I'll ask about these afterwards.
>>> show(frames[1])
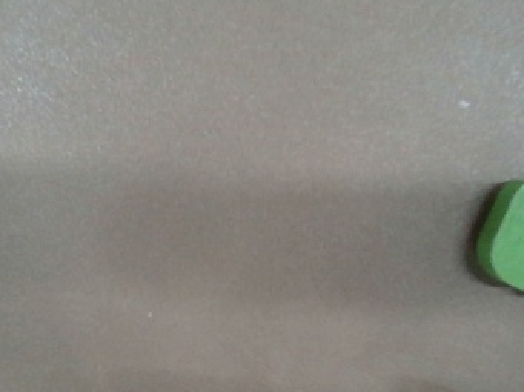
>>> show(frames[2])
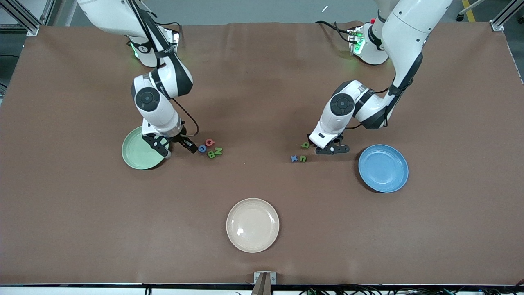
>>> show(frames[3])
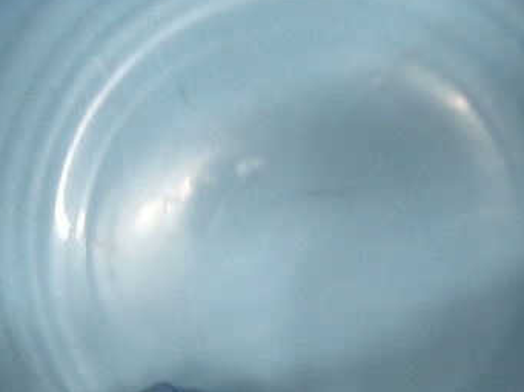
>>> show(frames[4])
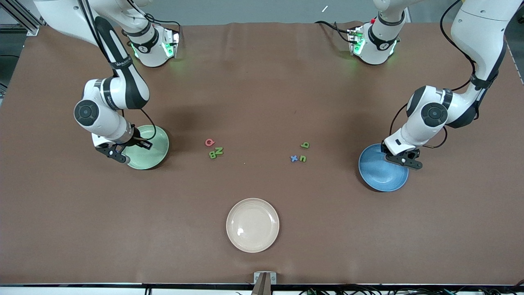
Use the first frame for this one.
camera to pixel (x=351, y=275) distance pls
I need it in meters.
0.147

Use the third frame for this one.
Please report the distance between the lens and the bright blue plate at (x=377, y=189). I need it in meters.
0.160

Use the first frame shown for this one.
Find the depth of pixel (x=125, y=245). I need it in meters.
0.144

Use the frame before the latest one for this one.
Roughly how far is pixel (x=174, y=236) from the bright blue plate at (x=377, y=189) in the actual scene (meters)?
0.056

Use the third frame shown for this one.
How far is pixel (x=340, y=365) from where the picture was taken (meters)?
0.162

